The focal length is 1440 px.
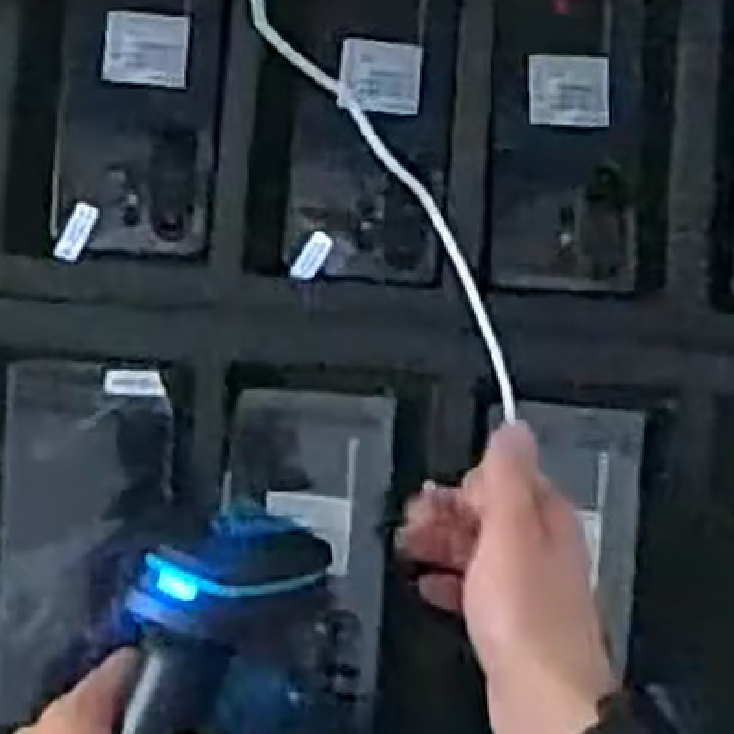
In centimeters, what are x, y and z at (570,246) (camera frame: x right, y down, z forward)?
(10.3, -6.1, 73.2)

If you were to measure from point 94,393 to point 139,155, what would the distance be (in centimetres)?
12.5

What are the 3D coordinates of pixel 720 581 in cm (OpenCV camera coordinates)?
(16.8, 10.2, 69.5)

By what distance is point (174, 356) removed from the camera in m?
0.673

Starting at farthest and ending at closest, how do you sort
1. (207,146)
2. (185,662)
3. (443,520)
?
1. (207,146)
2. (443,520)
3. (185,662)

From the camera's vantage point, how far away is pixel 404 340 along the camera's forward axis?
2.280ft

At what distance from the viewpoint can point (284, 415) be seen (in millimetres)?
680

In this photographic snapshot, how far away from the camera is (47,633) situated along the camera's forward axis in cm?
65.6

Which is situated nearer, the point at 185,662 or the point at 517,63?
the point at 185,662

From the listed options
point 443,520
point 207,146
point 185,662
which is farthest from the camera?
point 207,146

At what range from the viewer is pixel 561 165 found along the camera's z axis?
2.419 ft

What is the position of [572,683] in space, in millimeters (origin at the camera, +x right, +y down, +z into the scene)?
(74, 114, 529)

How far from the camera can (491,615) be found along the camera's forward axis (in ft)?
1.805

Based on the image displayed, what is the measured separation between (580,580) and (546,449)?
0.133 metres

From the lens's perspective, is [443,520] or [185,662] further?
[443,520]

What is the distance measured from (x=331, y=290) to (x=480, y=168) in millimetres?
100

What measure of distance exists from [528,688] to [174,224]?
0.298 m

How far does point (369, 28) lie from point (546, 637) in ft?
1.109

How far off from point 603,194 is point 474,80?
0.288 ft

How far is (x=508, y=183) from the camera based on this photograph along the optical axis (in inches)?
28.85

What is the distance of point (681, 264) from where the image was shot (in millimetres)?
735

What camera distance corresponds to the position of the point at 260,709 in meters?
0.659
